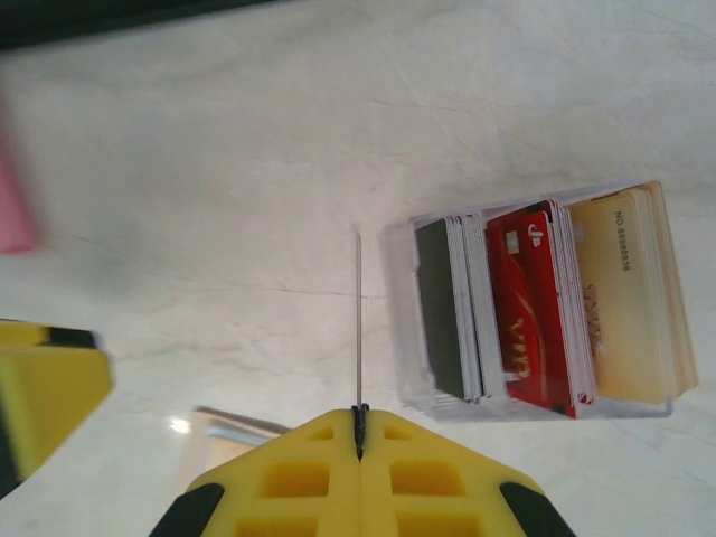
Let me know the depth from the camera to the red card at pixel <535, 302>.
20.0 centimeters
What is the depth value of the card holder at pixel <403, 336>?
26.3 centimeters
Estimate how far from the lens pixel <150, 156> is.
29.0 centimeters
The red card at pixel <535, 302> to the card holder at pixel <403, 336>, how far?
8.6 centimeters
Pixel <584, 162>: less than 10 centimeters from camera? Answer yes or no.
No
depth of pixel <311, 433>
7.9 centimeters
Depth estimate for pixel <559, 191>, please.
25.4 centimeters
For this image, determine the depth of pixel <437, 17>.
26.8 centimeters
